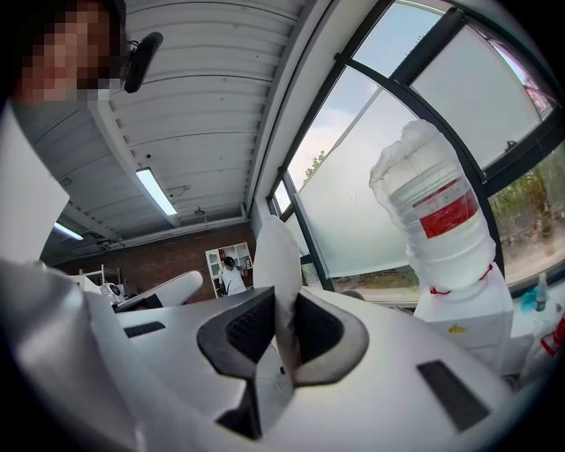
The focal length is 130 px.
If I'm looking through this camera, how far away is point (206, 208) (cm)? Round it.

~288 centimeters.

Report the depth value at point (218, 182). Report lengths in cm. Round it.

~226 centimeters.

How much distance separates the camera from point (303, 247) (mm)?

~2193 millimeters.

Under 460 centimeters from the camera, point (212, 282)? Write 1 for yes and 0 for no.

1

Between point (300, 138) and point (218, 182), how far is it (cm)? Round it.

~165 centimeters.

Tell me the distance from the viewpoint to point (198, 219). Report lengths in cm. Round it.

~304 centimeters.

